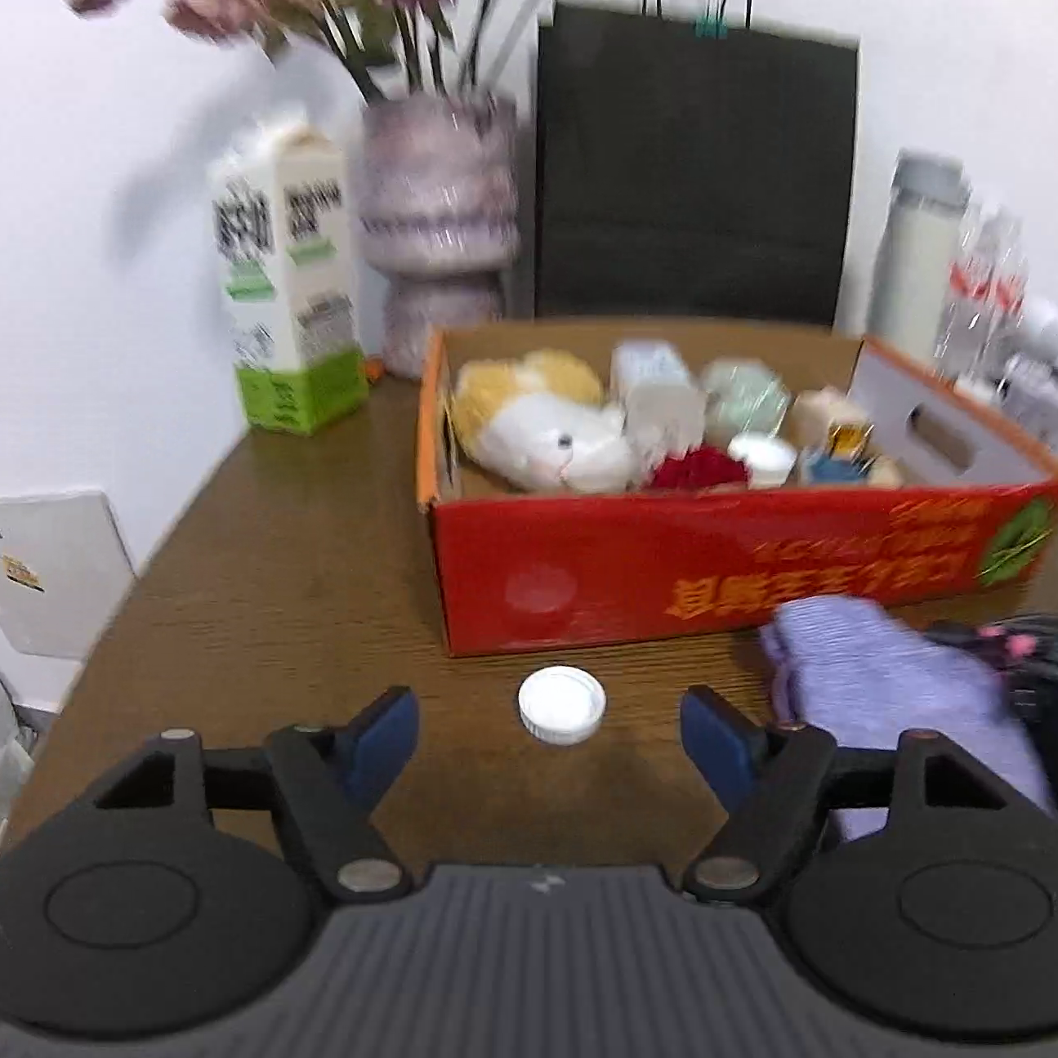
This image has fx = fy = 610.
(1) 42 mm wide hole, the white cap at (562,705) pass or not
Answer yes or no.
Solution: Yes
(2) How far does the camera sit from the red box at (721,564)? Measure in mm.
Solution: About 217 mm
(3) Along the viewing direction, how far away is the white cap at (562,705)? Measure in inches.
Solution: About 8 in
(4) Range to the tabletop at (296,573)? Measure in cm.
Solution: About 27 cm
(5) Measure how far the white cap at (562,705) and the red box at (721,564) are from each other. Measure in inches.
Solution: About 3 in
